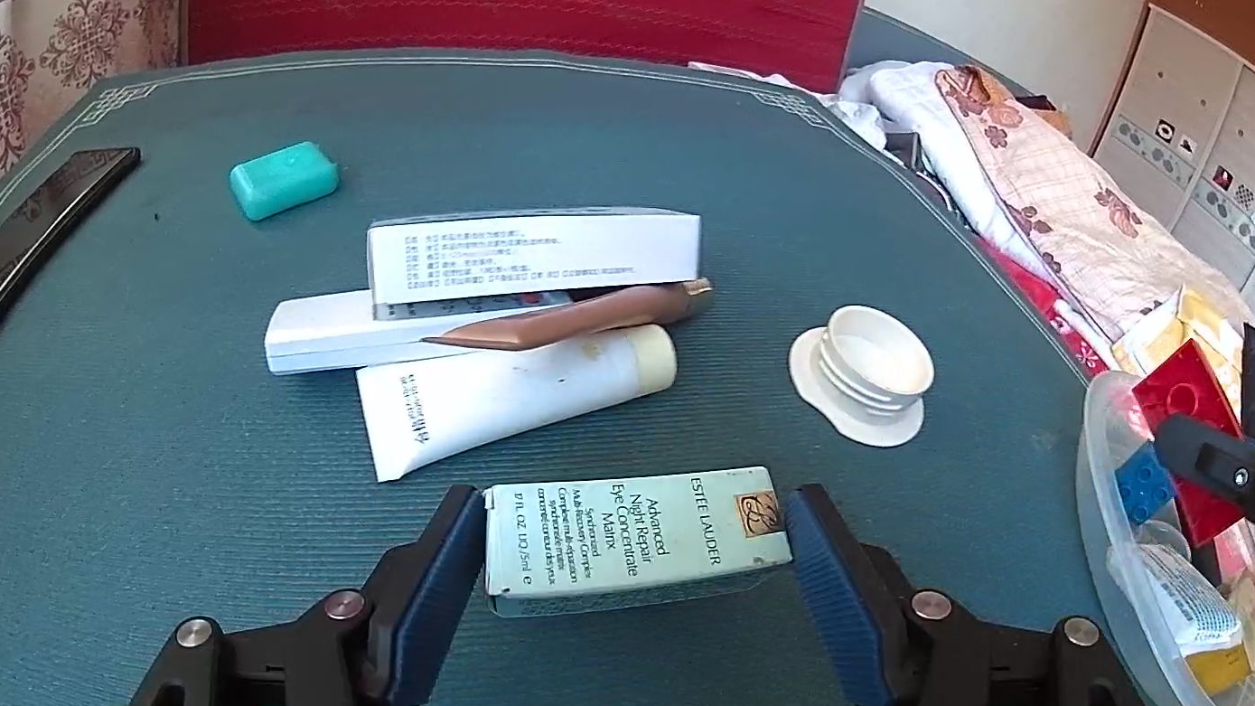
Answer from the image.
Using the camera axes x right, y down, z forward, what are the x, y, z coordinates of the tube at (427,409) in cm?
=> [-5.9, 1.7, 15.6]
